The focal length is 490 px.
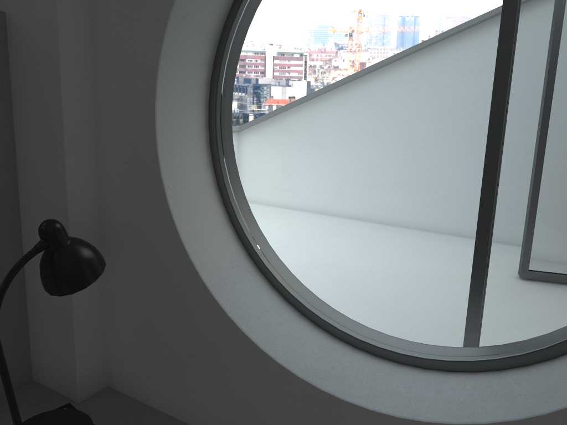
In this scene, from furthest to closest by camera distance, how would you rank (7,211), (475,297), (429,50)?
(429,50), (475,297), (7,211)

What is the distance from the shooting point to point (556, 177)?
42185 mm

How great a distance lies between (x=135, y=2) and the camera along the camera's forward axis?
4.97 ft

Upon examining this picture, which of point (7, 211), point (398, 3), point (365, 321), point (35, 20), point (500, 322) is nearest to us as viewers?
point (35, 20)

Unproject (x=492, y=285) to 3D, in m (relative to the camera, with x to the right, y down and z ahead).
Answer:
(14.57, 6.14, 34.21)

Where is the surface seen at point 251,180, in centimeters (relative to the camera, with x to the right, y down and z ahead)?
(-146, -77, 2213)

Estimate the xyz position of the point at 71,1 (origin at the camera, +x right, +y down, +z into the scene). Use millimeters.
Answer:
(-669, -619, 1551)

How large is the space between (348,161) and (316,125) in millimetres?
2120

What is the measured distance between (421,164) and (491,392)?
2044cm

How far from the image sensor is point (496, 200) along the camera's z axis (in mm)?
33513

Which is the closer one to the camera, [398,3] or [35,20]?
[35,20]

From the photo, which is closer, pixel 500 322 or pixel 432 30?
pixel 432 30

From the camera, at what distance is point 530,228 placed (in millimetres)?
33828

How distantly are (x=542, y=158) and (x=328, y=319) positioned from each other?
36534mm

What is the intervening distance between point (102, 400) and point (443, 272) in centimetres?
1914

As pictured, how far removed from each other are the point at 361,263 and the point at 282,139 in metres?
6.50

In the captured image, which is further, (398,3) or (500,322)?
(500,322)

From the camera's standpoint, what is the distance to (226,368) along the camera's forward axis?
1.55m

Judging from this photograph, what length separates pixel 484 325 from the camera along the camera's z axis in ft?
109

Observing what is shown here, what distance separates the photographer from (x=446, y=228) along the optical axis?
20.5 m

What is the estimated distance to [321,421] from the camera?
1395 mm

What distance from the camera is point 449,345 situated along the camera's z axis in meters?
17.9

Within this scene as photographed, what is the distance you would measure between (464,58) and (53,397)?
68.1 feet
